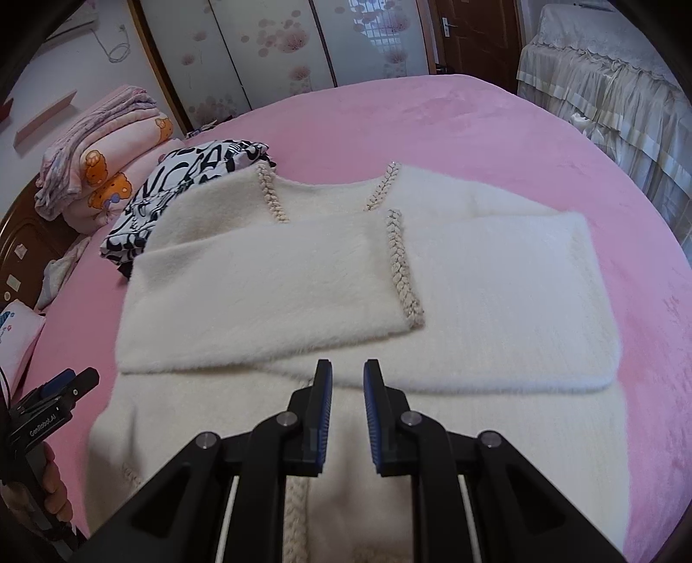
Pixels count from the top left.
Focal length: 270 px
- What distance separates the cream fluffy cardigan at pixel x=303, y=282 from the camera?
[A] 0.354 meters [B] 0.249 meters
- B
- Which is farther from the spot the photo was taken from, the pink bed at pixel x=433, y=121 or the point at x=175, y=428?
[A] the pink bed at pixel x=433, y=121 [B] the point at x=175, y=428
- A
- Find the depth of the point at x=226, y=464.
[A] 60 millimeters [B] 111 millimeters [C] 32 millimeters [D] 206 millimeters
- A
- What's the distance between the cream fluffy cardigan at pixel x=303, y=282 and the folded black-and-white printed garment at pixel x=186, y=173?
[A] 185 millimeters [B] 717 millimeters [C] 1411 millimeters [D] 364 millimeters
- D
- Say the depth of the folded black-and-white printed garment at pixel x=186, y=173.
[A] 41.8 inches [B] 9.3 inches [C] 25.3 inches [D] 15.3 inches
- D
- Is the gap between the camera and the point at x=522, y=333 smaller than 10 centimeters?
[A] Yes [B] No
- B
